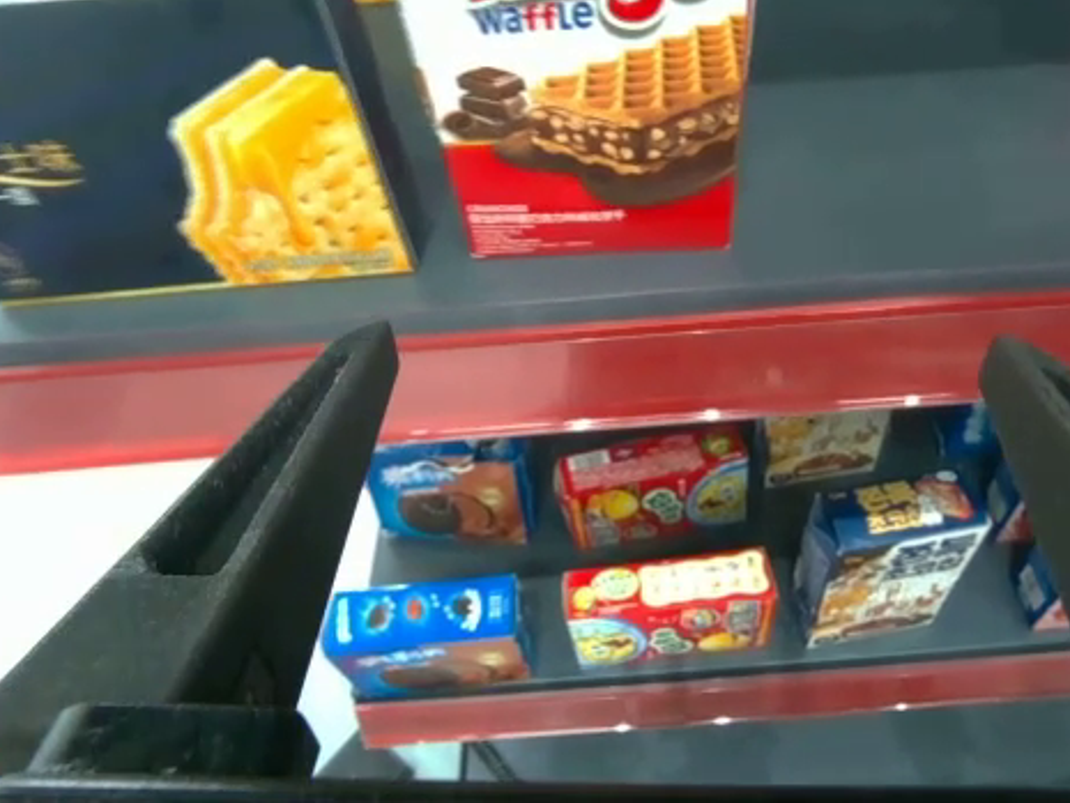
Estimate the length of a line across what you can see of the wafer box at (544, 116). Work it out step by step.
Real span ≈ 9.3 cm
Edge pixels: (431, 116), (739, 116)
Apparent span = 739 − 431 = 308 px
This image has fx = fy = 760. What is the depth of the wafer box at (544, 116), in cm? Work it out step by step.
Distance = focal length × real span ÷ apparent span = 760 × 9.3 ÷ 308 = 22.9 cm
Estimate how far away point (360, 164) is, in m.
0.23
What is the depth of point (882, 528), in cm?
45.6
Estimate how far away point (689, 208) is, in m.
0.25
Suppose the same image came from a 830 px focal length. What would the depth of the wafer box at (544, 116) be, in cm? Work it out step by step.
Distance = focal length × real span ÷ apparent span = 830 × 9.3 ÷ 308 = 25.1 cm
